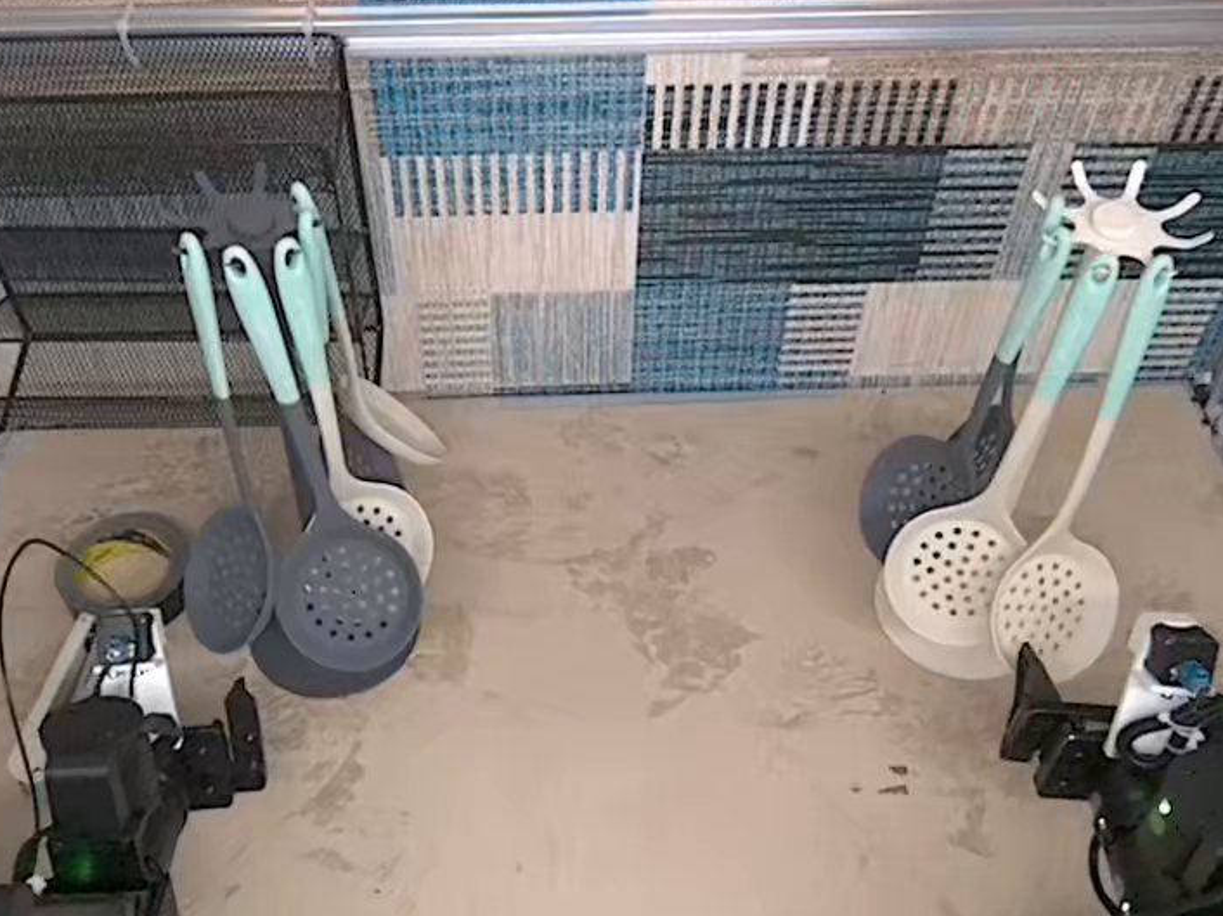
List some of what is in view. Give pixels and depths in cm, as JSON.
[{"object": "white skimmer", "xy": [383, 522], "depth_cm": 95.4}, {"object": "white skimmer mint handle", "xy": [395, 425], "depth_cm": 106.5}, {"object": "grey skimmer", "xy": [232, 565], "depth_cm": 93.4}, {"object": "grey utensil rack stand", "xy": [250, 219], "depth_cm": 76.2}, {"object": "black mesh shelf rack", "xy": [44, 182], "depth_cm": 108.2}]
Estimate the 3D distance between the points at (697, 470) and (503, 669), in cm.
26.9
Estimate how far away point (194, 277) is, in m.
0.756
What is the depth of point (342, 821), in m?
0.967
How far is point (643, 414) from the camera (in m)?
1.237
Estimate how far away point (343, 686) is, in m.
1.043
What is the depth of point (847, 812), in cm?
97.5
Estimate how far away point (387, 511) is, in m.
0.954
